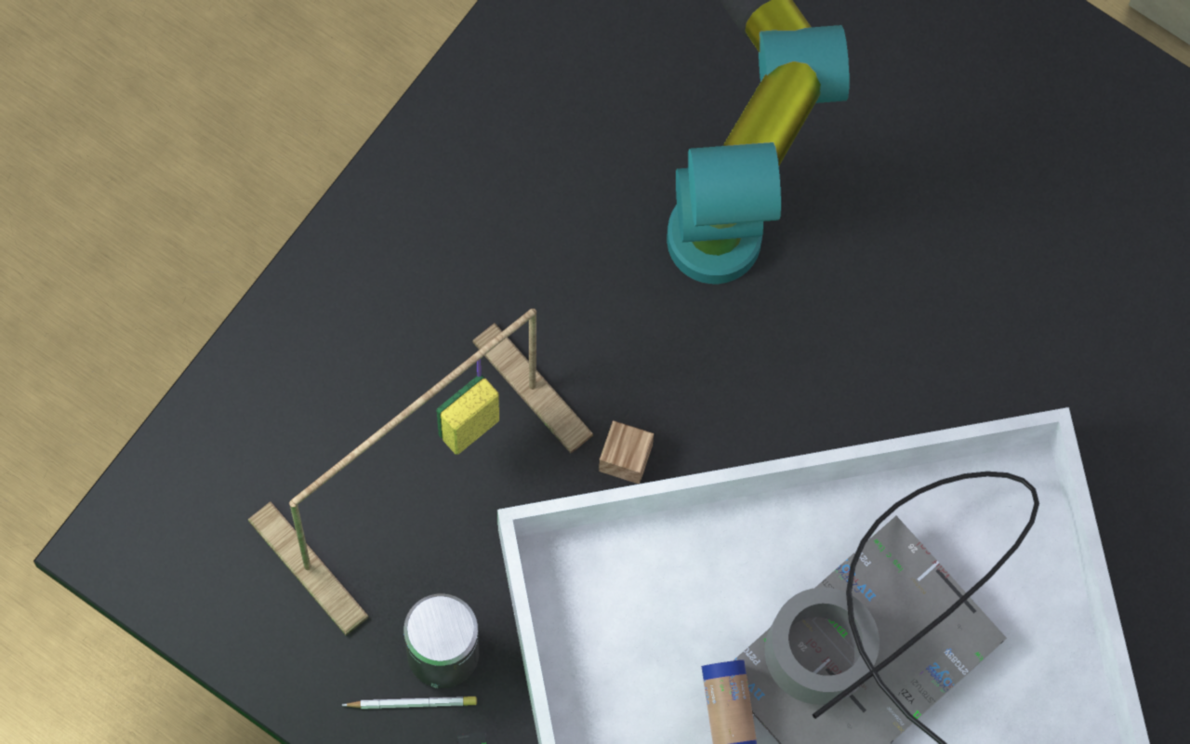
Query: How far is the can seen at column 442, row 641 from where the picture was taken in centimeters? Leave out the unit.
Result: 367
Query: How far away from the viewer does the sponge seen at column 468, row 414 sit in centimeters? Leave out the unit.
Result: 366
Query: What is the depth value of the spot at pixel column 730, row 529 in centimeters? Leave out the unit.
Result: 382
